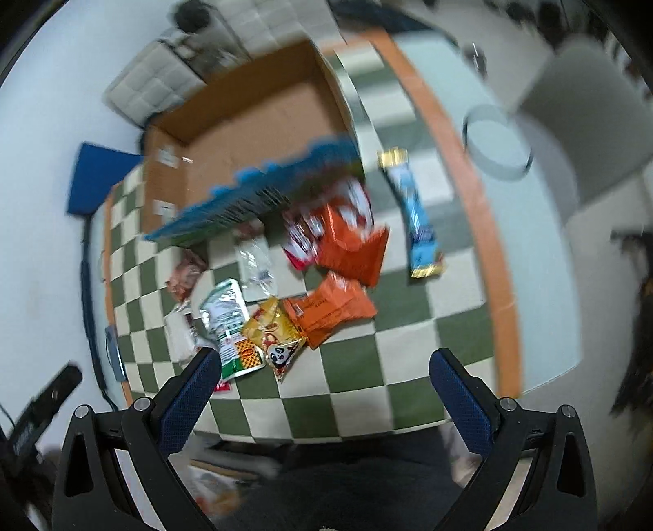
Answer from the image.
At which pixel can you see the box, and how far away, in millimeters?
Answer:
(244, 135), 366 mm
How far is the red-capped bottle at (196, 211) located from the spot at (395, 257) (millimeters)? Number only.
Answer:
Not found.
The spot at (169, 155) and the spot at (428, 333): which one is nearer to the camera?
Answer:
spot at (428, 333)
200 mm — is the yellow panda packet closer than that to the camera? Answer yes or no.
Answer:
No.
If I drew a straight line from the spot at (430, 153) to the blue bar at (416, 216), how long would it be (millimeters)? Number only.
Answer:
97
